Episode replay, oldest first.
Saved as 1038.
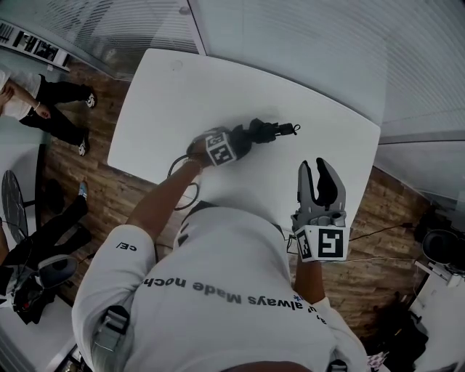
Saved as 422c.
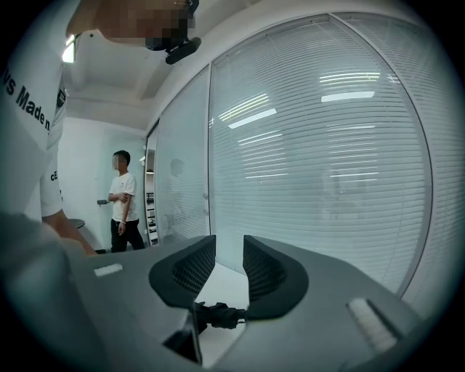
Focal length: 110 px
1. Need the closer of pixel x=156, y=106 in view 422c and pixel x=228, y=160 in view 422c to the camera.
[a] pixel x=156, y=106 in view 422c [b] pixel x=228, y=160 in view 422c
b
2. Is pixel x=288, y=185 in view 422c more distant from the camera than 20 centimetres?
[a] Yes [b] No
a
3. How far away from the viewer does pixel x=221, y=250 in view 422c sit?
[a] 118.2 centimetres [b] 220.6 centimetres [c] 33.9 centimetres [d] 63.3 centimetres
d
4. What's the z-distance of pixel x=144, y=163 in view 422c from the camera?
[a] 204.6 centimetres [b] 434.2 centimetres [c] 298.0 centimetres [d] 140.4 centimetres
a
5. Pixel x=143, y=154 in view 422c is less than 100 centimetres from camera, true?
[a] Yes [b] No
b
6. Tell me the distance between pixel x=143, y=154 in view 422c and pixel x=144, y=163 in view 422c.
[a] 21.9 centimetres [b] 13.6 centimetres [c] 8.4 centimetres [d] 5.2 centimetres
a
